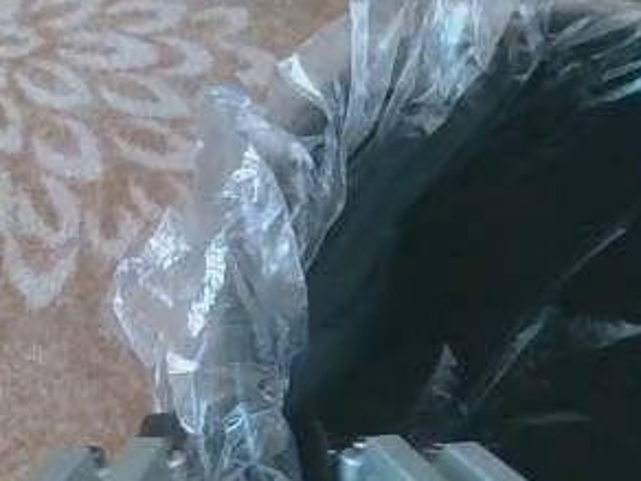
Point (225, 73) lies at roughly 59 cm from the camera.
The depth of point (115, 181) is 51 cm.
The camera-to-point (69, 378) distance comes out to 43 cm.
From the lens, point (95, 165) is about 51 cm away.
